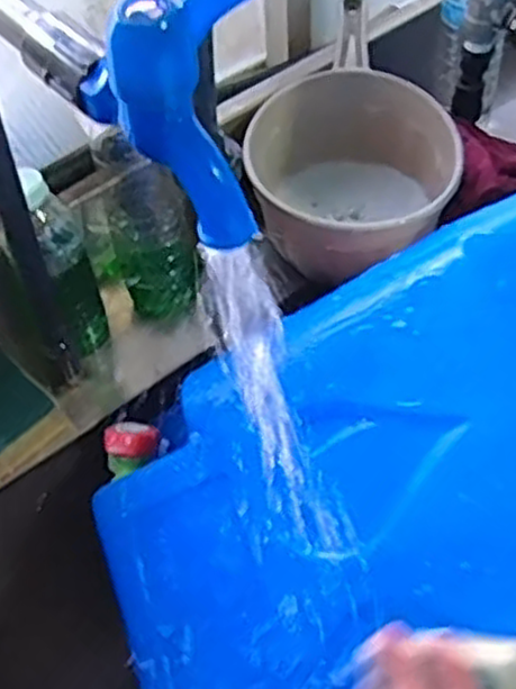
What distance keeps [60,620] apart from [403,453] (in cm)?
78.5

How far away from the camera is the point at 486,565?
1.356 feet

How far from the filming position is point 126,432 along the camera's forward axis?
592mm

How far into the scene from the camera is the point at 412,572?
43.3 centimetres

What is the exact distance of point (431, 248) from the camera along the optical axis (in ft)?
1.493

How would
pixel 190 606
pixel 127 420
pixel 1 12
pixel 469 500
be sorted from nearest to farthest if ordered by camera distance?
1. pixel 1 12
2. pixel 469 500
3. pixel 190 606
4. pixel 127 420

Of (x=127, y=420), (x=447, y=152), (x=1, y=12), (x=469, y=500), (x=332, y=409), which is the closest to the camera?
(x=1, y=12)

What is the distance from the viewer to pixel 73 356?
626 millimetres

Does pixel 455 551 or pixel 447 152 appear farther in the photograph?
pixel 447 152

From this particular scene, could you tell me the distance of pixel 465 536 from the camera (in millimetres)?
419

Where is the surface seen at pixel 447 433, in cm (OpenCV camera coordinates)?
(9.5, 4.4, 42.5)

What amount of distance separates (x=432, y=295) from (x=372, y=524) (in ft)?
0.411

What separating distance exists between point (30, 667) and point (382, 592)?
2.459 feet

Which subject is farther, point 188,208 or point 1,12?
point 188,208

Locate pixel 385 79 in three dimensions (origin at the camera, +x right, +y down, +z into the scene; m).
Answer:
(0.106, -0.221, 0.676)

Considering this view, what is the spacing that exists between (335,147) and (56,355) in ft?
1.079

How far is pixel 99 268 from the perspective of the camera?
70.4 cm

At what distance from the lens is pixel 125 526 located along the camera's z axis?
554mm

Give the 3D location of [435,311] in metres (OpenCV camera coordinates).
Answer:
(0.092, -0.017, 0.434)

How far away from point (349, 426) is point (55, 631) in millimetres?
762

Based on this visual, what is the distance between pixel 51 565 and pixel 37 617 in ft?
0.213

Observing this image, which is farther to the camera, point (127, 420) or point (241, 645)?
point (127, 420)

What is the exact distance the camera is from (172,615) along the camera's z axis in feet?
1.726
